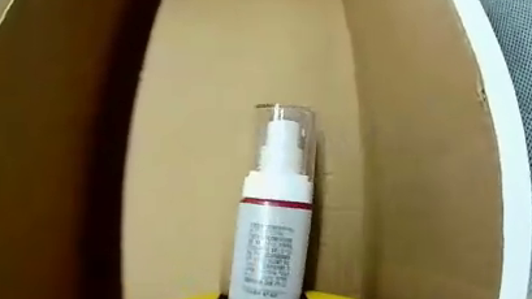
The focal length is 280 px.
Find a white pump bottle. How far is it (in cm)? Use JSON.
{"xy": [268, 254], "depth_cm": 10.0}
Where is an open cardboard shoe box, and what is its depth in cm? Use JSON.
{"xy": [47, 189], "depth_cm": 9.3}
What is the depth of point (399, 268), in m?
0.09
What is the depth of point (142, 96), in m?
0.14
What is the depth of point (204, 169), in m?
0.13
